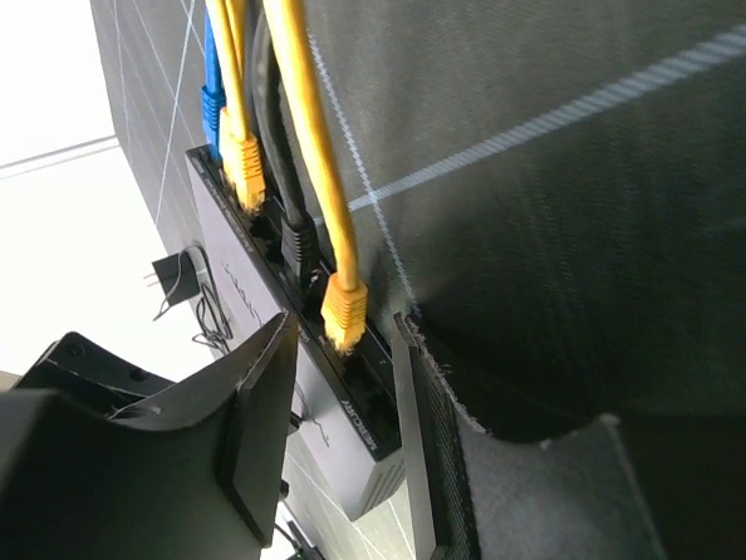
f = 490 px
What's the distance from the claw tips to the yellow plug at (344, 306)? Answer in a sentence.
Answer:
Measured at the fingertips, my distance to the yellow plug at (344, 306) is 0.9 cm.
